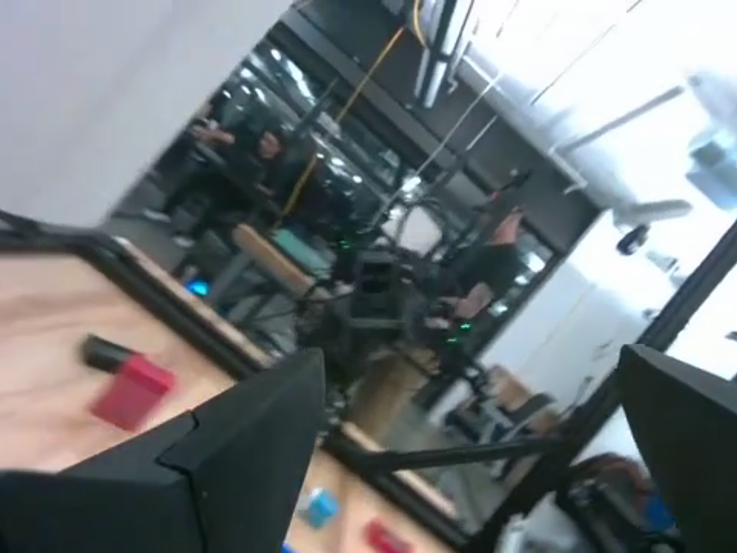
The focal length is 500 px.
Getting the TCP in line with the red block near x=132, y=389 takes 280 millimeters left and 186 millimeters down.
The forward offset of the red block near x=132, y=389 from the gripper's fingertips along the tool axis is 285 millimeters.
